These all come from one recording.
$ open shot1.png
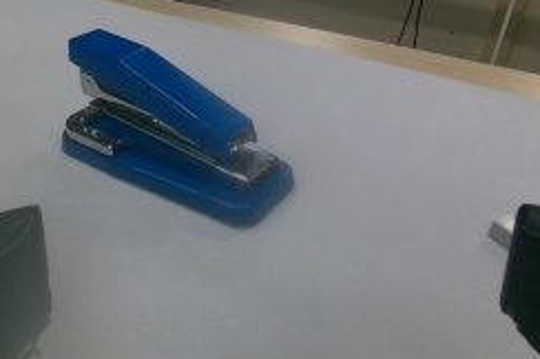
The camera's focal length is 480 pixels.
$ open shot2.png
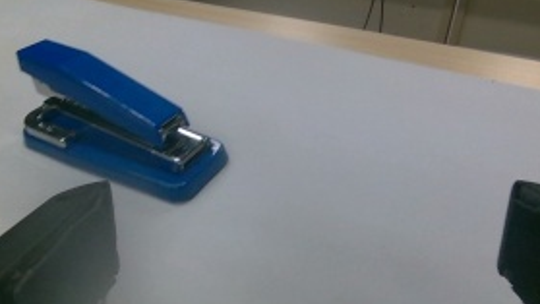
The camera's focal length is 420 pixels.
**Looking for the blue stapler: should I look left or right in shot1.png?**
left

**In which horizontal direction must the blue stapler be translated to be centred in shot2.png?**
right

